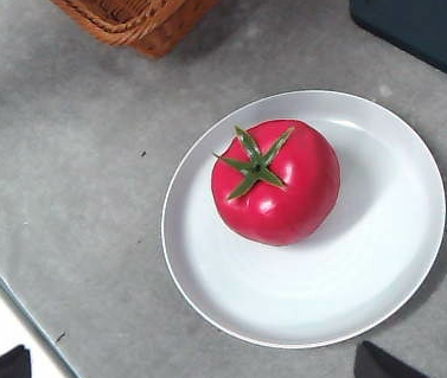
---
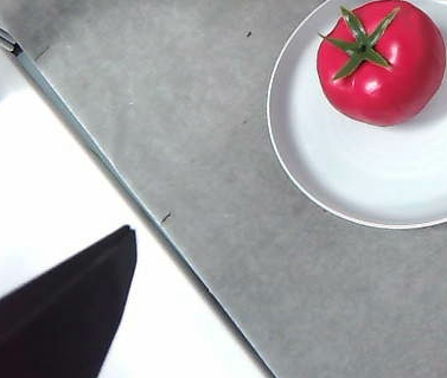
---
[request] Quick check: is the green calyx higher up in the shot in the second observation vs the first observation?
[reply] yes
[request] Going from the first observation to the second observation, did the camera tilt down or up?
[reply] down
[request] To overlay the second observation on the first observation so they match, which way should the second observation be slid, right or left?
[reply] left
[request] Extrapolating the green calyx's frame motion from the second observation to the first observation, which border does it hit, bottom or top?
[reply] bottom
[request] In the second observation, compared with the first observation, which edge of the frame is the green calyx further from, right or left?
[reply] left
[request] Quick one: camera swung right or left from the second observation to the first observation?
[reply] right
